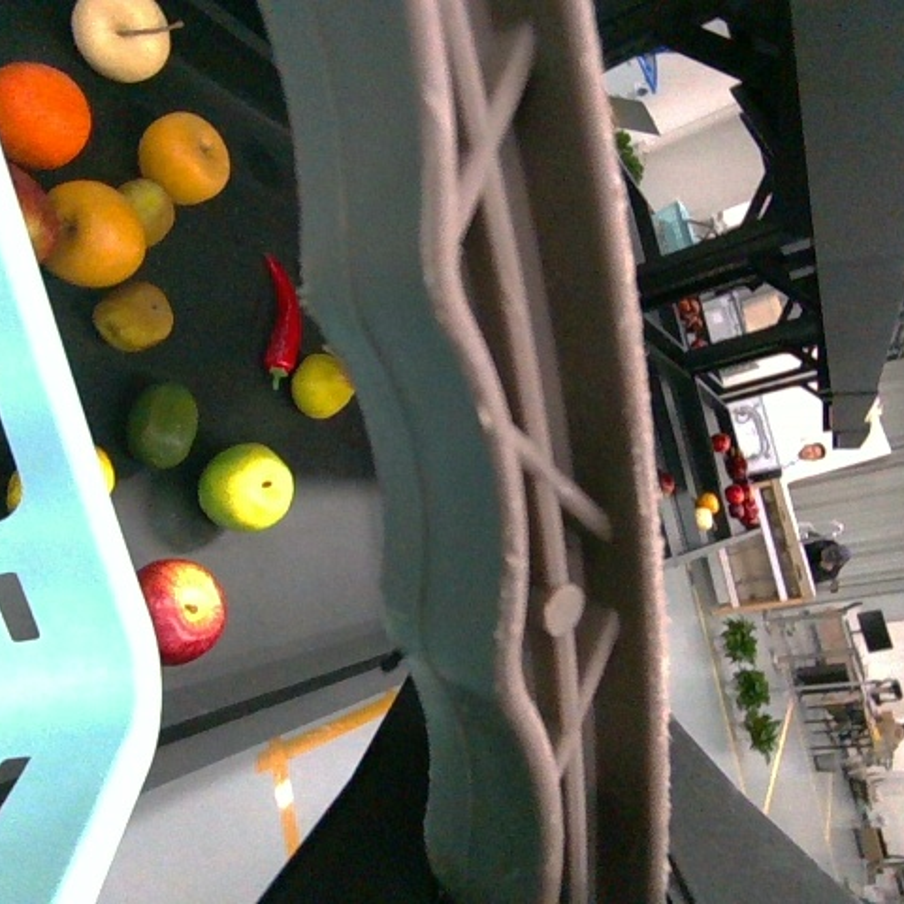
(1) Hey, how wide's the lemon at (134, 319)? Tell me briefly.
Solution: Roughly 0.059 m.
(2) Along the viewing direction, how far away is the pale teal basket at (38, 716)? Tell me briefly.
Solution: Close to 0.229 m.
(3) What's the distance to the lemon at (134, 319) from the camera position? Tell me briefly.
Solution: Approximately 0.604 m.
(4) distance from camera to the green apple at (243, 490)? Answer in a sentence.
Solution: The depth is 0.642 m.
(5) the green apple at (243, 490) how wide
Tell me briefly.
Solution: Somewhere near 0.081 m.
